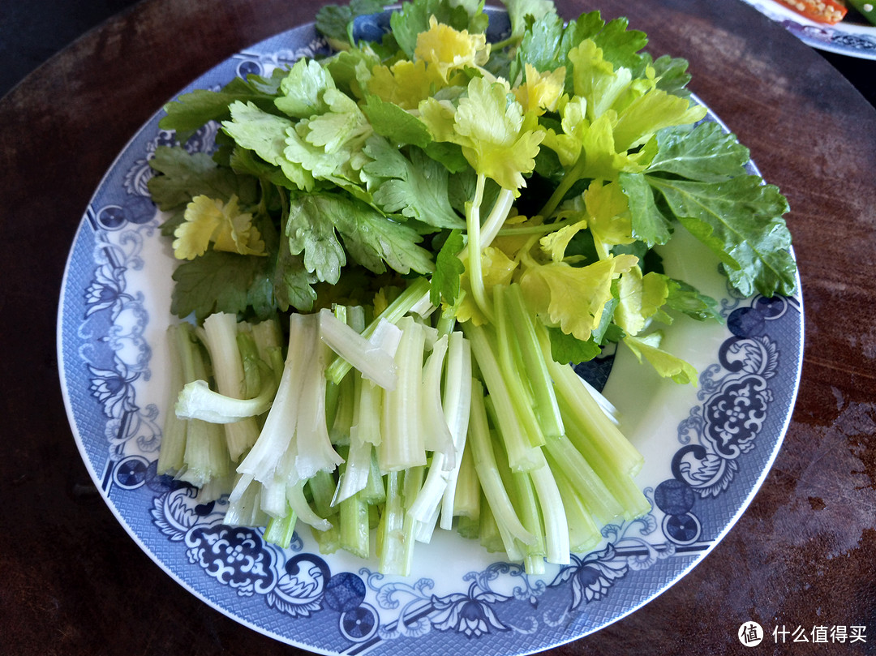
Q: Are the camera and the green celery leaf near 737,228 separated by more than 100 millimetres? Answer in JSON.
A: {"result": true}
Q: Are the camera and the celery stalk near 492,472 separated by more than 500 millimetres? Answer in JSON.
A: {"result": false}
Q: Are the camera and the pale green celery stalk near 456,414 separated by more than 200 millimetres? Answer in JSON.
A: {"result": true}
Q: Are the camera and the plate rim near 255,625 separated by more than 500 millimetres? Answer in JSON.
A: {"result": false}
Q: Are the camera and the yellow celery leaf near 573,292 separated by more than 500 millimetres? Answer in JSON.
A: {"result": false}
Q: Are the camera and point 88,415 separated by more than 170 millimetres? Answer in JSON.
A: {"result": true}
